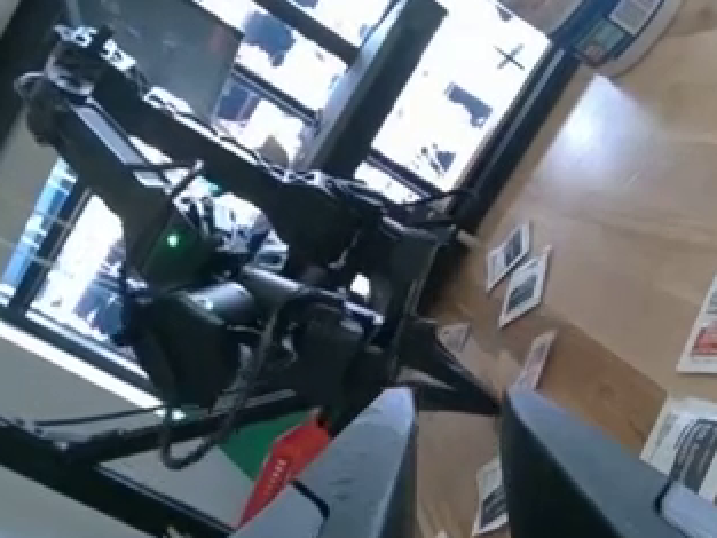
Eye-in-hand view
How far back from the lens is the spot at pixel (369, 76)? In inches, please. The camera is 45.1in from the spot at pixel (369, 76).
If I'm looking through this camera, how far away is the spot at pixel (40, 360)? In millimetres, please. About 2729mm.
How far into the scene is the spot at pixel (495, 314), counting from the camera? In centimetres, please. It's 57.8cm away.
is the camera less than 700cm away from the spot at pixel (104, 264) yep
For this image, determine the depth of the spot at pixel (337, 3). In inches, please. About 129.0in from the camera.
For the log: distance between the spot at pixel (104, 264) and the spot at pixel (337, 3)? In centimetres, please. Around 148.3cm, point to point.
